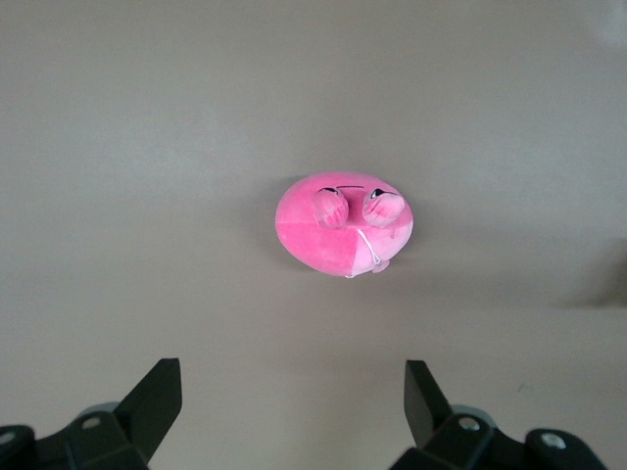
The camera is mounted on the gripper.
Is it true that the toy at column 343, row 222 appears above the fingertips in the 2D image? yes
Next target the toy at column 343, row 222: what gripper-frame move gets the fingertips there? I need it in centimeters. 4.0cm right / 5.7cm up / 27.1cm forward
